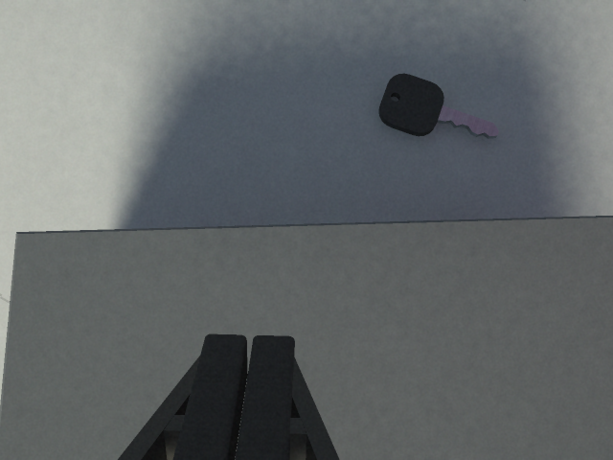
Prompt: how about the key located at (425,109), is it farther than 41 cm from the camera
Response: no

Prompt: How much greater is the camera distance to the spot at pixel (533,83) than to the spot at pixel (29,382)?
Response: roughly 11.7 cm

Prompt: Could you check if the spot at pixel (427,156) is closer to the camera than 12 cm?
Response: no

